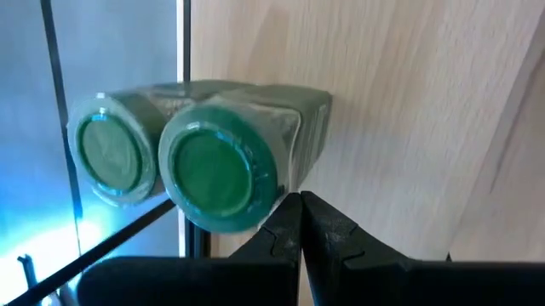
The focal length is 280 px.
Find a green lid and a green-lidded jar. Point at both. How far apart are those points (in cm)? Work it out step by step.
Green lid: at (108, 150), depth ≈ 9.9 cm
Green-lidded jar: at (241, 144), depth ≈ 8.1 cm
Gap across the image ≈ 5.1 cm
Depth gap = 9.9 − 8.1 = 1.8 cm
Distance = √(gap across the image² + depth gap²) = √(5.1² + 1.8²) = 5.4 cm
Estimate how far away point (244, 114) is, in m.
0.084
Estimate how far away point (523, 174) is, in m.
0.184
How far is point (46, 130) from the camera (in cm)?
142.8
